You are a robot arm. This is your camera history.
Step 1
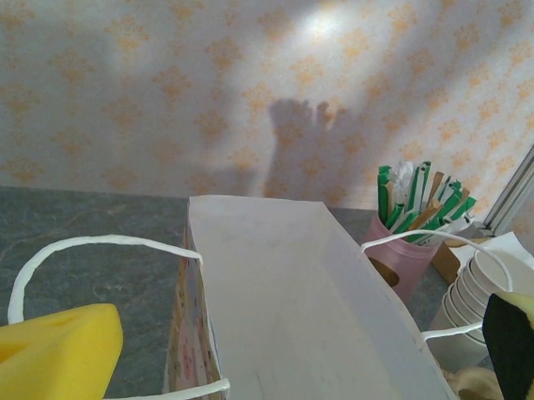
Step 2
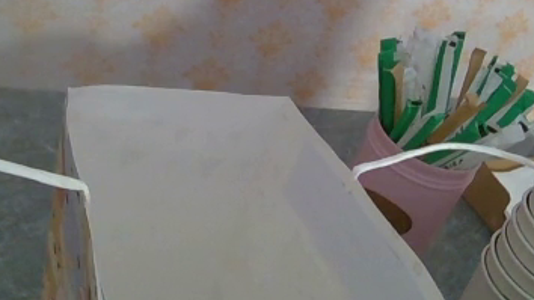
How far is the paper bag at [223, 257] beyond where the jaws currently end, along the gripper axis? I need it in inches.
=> 8.4 in
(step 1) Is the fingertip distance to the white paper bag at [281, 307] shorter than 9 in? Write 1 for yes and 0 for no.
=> 0
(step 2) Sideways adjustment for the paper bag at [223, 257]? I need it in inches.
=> 0.7 in to the left
